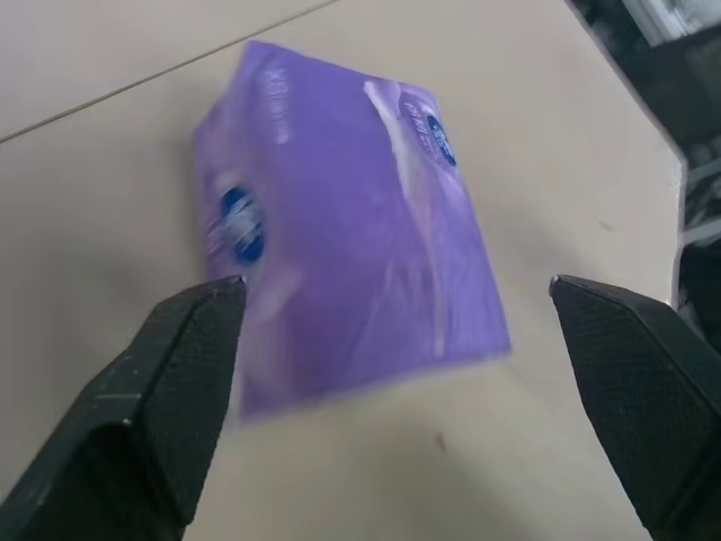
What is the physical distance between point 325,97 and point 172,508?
13.2 centimetres

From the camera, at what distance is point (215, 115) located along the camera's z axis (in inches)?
6.47

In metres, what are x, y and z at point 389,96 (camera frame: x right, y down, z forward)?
(0.011, -0.068, 0.172)

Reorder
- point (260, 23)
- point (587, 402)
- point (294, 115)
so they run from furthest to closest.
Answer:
point (260, 23) → point (294, 115) → point (587, 402)

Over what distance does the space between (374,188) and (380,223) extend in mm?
13

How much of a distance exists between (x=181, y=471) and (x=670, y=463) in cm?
7.2

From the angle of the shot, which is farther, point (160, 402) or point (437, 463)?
point (437, 463)

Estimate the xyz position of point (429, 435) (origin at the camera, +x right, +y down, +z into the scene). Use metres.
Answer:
(0.029, 0.068, 0.184)

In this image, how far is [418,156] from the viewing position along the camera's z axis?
0.548ft

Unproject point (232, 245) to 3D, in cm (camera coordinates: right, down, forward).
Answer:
(-4.2, -0.9, 14.7)

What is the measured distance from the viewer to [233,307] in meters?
0.092

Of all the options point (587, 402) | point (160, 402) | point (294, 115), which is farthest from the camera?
point (294, 115)

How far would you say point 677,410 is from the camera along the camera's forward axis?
0.062m

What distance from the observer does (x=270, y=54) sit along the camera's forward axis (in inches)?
6.07

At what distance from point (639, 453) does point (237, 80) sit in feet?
0.511

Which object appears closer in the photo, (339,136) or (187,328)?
(187,328)

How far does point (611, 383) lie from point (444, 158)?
12.4cm

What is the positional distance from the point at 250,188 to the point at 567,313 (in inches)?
3.96

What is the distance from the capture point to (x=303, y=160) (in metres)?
0.141

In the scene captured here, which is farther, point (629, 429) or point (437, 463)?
point (437, 463)

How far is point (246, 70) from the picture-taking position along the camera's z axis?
15.3cm

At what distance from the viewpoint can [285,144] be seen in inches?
5.56

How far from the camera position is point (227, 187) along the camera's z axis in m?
0.152
